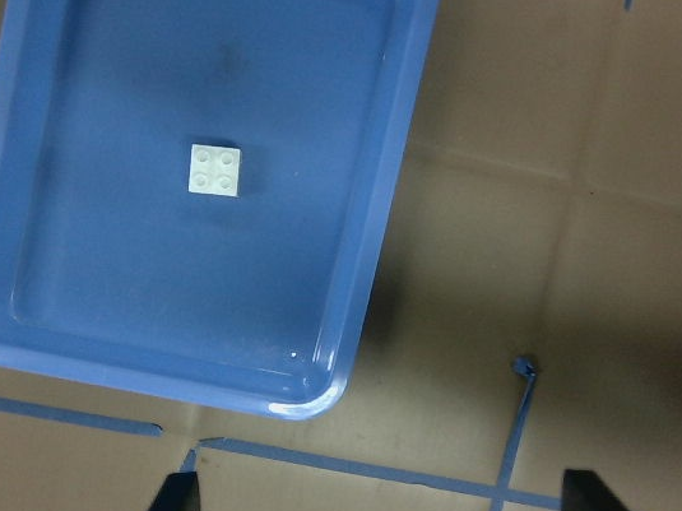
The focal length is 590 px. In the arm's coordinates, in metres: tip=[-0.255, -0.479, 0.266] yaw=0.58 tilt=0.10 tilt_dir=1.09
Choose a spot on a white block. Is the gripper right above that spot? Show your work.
White block: at (216, 165)
Spot straight below the gripper: (325, 322)
Offset right in the image ≈ -0.072 m
Offset up in the image ≈ 0.111 m
Image right, in the arm's axes = (cos(yaw), sin(yaw)) = (cos(0.58), sin(0.58)) = (0.836, 0.548)
Image up, in the arm's axes = (-sin(yaw), cos(yaw)) = (-0.548, 0.836)
Move = offset right × image right + offset up × image up = -0.072 × (0.836, 0.548) + 0.111 × (-0.548, 0.836) = (-0.121, 0.053) m
Target = tip + move = (-0.255, -0.479) + (-0.121, 0.053) = (-0.376, -0.426) m
Distance to move = √((-0.121)² + 0.053²) = 0.132 m
Lined up (within 0.02 m)? 0.132 ≥ 0.02, so no
